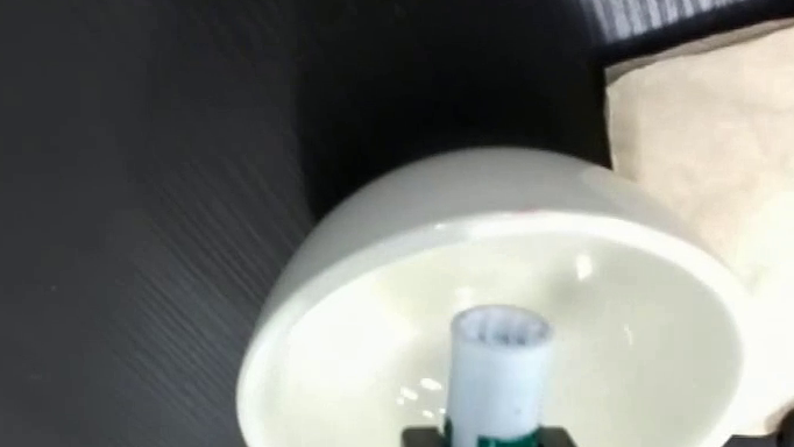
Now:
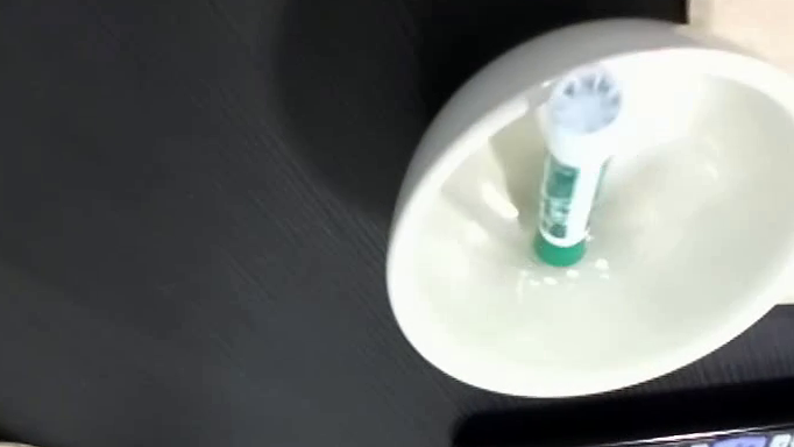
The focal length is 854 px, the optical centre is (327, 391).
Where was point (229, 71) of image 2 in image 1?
[85, 163]
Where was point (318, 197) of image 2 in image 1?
[200, 296]
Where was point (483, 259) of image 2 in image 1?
[375, 383]
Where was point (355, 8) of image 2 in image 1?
[223, 106]
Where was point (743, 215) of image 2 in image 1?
[662, 367]
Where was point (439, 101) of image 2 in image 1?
[329, 208]
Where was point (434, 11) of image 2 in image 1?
[316, 114]
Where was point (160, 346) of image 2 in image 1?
[39, 431]
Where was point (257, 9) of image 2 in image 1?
[110, 101]
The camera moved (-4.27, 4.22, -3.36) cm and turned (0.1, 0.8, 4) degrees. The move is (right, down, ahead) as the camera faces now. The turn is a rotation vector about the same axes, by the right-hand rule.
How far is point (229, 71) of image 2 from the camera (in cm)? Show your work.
Match in image 1: (85, 163)
Lens distortion: small
Without the rotation = (85, 163) rotated by (-0.1, -0.8, -4) degrees = (57, 182)
Shift in x = 57 - 229 = -172 px
Pixels from centre = 57 - 327 = -270 px
Depth = (focal length · move right - pixels from centre · move ahead) / shift = (854 · (-4.27) - (-270) · (-3.36)) / (-172) = (-3646.58 - 907.2) / (-172) = -4553.78 / (-172) = 26.5 cm
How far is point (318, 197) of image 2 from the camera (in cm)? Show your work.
Match in image 1: (200, 296)
Lens distortion: small
Without the rotation = (200, 296) rotated by (-0.1, -0.8, -4) degrees = (182, 307)
Shift in x = 182 - 318 = -136 px
Pixels from centre = 182 - 327 = -145 px
Depth = (focal length · move right - pixels from centre · move ahead) / shift = (854 · (-4.27) - (-145) · (-3.36)) / (-136) = (-3646.58 - 487.2) / (-136) = -4133.78 / (-136) = 30.4 cm
